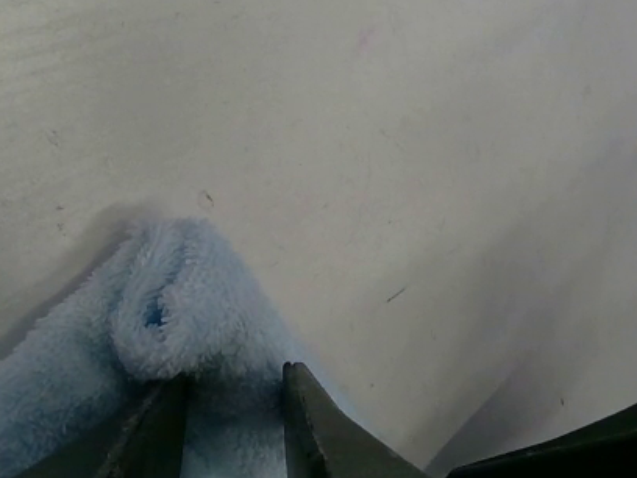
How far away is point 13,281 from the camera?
0.413 feet

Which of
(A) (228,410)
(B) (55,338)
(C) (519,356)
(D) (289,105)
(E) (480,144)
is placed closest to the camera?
(B) (55,338)

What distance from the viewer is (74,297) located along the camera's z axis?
13.2 centimetres

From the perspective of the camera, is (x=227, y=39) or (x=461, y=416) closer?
(x=227, y=39)

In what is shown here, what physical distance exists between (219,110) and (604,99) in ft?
0.719

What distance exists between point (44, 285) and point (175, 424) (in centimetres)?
4.3

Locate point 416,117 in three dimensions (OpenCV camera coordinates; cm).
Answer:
(3.3, -4.1, 21.1)

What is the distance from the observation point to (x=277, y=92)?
6.73 inches

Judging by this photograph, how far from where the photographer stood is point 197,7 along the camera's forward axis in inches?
5.99

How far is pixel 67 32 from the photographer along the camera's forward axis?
0.131m

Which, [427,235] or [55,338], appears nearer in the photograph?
[55,338]

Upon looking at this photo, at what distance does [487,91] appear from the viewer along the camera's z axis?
0.783 feet

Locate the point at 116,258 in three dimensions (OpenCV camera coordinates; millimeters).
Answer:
(-47, 5, 139)

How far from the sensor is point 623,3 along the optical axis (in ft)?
1.011

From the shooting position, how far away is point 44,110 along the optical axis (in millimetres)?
128

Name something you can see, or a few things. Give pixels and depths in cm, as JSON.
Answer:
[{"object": "bunched blue towel", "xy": [180, 305], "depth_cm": 13.6}]

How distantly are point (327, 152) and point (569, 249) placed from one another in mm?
159

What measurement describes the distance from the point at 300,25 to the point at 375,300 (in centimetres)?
8.9
